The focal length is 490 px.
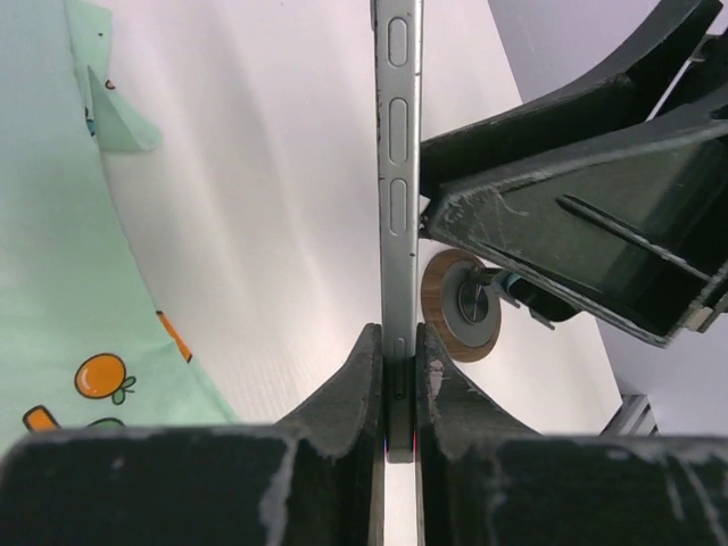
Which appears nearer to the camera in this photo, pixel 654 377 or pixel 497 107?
pixel 497 107

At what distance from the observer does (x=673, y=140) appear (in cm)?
11.6

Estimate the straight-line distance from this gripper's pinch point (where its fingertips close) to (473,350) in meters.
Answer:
0.258

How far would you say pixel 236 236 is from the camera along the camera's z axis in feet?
0.951

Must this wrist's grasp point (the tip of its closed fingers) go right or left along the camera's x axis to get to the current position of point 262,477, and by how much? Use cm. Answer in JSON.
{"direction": "left", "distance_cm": 1.8}

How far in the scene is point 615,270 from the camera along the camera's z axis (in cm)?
13.8

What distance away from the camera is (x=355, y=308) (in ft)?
1.092

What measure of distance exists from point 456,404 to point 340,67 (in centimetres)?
33.9

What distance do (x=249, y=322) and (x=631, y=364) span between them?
1.714ft

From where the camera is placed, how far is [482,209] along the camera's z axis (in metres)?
0.125

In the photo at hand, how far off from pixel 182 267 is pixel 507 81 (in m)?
0.424

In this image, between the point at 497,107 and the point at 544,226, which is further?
the point at 497,107

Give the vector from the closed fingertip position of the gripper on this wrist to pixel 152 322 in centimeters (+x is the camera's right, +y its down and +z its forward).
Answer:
(-10.7, 0.3, 8.3)

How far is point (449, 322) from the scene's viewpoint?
1.227 ft

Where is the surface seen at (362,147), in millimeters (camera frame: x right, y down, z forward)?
(0, -94, 368)

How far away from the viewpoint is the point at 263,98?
32.2cm

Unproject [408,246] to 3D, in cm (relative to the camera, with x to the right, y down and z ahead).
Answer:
(0.9, -0.5, 9.4)

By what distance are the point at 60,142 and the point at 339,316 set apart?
0.185 metres

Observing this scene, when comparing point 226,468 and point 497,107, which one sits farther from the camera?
point 497,107

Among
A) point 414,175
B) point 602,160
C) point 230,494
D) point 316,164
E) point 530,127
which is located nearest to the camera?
point 230,494

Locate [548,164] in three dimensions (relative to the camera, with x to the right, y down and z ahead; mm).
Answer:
(48, -28, 122)

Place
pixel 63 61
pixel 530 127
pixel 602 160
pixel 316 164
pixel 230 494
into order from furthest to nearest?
pixel 316 164 → pixel 63 61 → pixel 530 127 → pixel 602 160 → pixel 230 494

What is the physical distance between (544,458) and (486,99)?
51.4cm

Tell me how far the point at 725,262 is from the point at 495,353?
11.93 inches

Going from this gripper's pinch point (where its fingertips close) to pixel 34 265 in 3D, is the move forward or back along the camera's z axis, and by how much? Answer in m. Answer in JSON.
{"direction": "forward", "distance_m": 0.038}

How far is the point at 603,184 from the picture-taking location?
0.125m

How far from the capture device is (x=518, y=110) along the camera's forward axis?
0.524 feet
